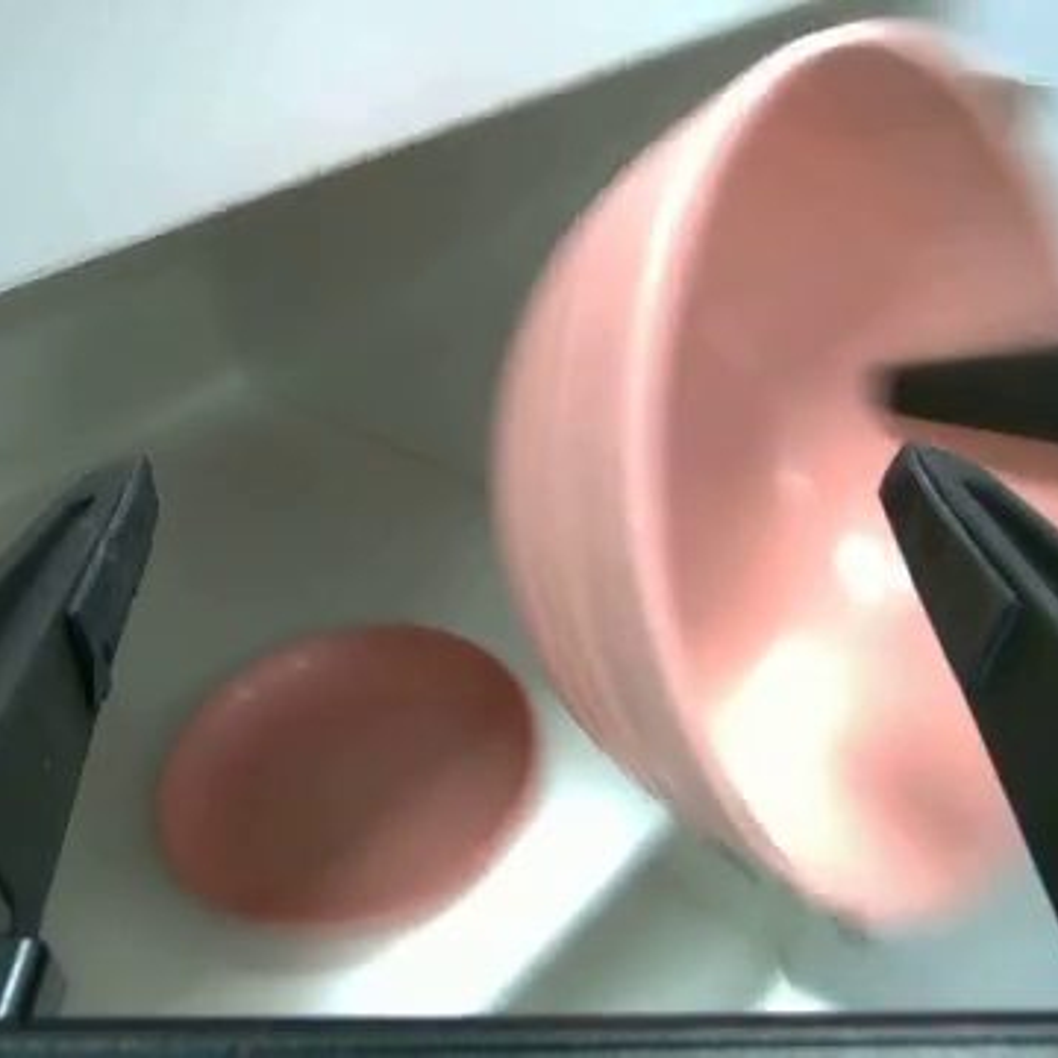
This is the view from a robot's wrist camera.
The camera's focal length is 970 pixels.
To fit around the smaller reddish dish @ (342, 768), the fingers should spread 17.2 cm.
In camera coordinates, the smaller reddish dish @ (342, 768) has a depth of 43.1 cm.
